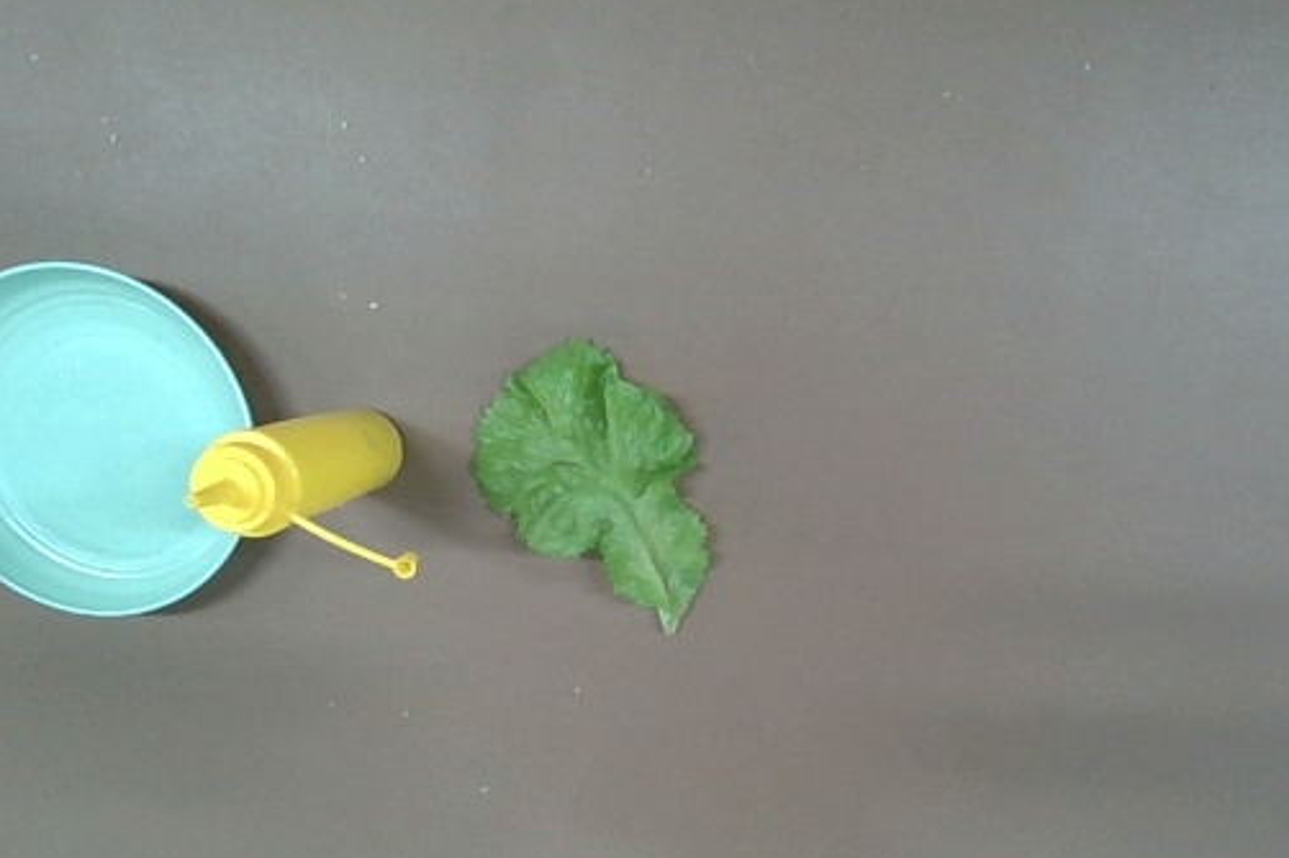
Question: Which of these two is further from the camera: the yellow squeeze bottle located at <265, 479>, the green lettuce leaf located at <584, 450>?
Answer: the green lettuce leaf

Question: Quick check: width of the green lettuce leaf located at <584, 450>?
Answer: 14.1 cm

Question: What is the distance between the camera and the plate located at <70, 394>?
Answer: 56.7 cm

